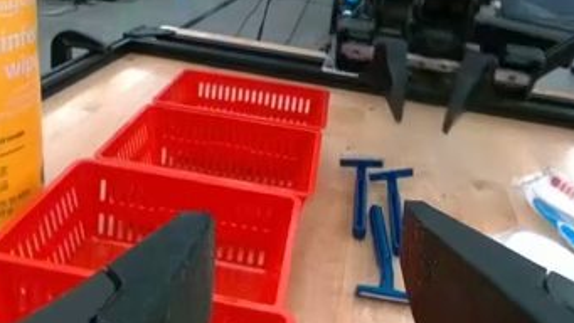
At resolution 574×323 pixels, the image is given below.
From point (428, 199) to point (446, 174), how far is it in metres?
0.06

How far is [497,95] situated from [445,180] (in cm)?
9.5

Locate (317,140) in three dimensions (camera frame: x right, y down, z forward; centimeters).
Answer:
(2.2, -1.6, 41.9)

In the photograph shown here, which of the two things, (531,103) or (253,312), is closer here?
(253,312)

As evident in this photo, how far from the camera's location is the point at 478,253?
84 millimetres

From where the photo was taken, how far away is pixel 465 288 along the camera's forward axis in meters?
0.08

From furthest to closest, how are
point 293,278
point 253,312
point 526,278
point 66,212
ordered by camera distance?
point 293,278 → point 66,212 → point 253,312 → point 526,278

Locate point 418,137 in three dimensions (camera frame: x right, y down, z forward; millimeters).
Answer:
(147, -28, 623)

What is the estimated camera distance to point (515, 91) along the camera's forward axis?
0.51 meters

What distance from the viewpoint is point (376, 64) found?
512 millimetres

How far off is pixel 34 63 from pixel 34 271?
148 mm

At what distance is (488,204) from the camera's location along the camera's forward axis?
507mm

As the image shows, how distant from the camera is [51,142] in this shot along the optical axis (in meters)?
0.50

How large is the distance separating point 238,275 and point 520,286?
0.29 meters

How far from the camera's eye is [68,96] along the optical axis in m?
0.60

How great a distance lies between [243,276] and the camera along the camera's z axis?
35.4 centimetres

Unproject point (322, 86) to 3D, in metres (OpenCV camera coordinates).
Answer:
(0.047, -0.102, 0.741)

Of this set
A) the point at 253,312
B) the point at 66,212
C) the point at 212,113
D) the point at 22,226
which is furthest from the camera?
the point at 212,113

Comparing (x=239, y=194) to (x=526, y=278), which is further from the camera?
(x=239, y=194)

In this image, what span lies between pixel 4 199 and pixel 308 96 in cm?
28.8

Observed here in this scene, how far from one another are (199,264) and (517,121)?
2.291 ft

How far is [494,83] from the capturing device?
0.50m

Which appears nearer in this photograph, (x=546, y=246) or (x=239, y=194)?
(x=239, y=194)
